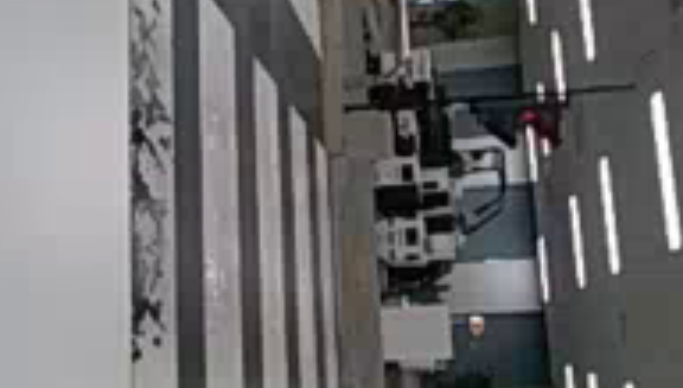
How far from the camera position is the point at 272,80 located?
185.70 inches

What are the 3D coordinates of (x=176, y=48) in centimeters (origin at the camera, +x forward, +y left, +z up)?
(301.9, 66.1, 57.9)

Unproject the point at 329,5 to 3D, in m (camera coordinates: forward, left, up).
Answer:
(6.889, 0.131, 1.669)

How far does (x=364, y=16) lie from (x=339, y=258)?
3597 millimetres

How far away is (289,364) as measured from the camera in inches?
182.06

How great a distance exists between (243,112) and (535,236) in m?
10.817

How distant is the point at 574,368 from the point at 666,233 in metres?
5.794

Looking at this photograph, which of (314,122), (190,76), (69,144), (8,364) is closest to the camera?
(8,364)

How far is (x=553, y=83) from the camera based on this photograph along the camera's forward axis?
11.657 meters

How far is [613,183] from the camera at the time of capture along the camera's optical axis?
8292 millimetres

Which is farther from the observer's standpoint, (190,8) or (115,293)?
(190,8)

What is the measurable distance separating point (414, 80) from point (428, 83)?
0.198m

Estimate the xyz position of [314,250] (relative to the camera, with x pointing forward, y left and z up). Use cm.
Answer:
(574.7, 21.4, -42.3)

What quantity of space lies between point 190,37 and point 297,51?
246.9 centimetres

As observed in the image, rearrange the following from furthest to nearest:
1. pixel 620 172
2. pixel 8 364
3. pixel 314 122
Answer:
pixel 620 172, pixel 314 122, pixel 8 364

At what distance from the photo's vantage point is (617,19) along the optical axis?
301.13 inches

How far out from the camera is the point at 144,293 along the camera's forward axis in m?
2.522

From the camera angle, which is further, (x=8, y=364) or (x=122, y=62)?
(x=122, y=62)

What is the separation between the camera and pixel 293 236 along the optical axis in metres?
4.996

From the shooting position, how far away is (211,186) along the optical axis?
3.336 m

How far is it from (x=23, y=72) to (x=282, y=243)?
4.185m

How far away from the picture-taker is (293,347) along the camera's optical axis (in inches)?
186.50

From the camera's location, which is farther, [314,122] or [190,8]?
[314,122]
